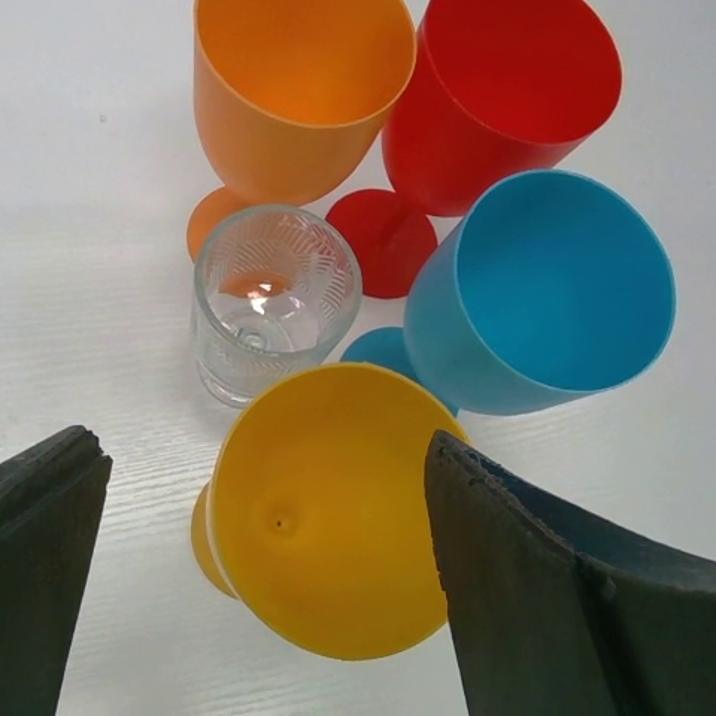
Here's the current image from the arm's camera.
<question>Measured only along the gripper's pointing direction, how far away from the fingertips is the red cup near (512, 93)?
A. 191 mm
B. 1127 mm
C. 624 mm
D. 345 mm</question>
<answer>A. 191 mm</answer>
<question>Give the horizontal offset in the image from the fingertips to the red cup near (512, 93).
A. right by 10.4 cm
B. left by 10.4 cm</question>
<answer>A. right by 10.4 cm</answer>
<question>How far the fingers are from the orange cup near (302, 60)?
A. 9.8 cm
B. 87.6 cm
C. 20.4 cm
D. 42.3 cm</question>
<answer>C. 20.4 cm</answer>
